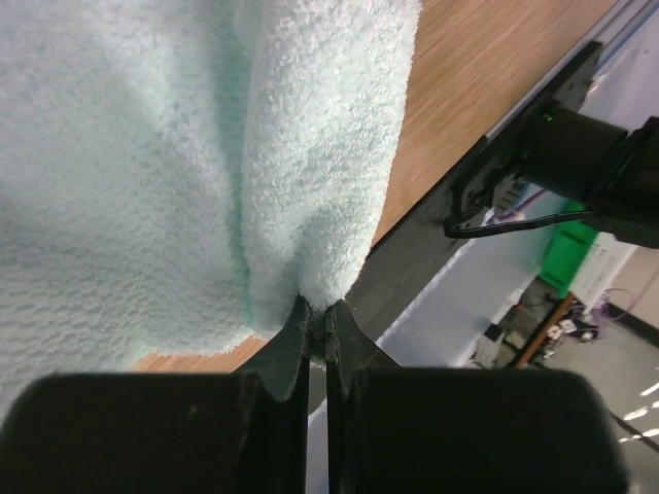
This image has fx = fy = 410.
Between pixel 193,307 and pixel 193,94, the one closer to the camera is pixel 193,94.
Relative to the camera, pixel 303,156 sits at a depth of 107 millimeters.
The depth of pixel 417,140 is 230 millimeters.
